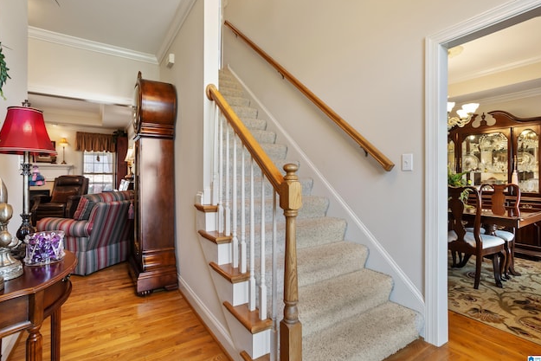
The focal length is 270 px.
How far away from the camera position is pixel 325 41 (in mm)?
2690

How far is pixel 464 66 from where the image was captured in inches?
161

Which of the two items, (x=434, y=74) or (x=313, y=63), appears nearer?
(x=434, y=74)

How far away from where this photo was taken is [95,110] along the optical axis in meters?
7.04

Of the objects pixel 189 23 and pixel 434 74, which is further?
pixel 189 23

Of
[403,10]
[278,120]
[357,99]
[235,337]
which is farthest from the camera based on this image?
[278,120]

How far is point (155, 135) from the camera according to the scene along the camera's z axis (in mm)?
2716

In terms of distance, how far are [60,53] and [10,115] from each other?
2358mm

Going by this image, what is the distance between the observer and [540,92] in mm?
4045

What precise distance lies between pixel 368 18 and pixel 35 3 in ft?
10.2

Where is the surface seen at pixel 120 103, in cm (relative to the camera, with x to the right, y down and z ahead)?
(-197, -101, 351)

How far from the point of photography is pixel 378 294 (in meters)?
1.95

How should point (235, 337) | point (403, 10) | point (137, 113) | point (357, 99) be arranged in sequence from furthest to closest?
point (137, 113), point (357, 99), point (403, 10), point (235, 337)

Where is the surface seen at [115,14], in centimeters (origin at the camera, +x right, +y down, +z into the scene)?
(-155, -166, 267)

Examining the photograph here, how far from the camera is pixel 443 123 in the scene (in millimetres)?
1785

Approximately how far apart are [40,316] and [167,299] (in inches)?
66.5

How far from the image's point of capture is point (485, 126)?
4.54m

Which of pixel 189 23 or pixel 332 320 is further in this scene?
pixel 189 23

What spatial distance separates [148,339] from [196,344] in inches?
14.0

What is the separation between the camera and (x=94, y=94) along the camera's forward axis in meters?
3.35

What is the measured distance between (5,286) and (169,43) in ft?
9.53

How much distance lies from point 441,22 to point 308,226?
1735mm

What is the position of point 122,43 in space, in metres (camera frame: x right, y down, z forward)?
(-1.82, -1.69, 3.28)
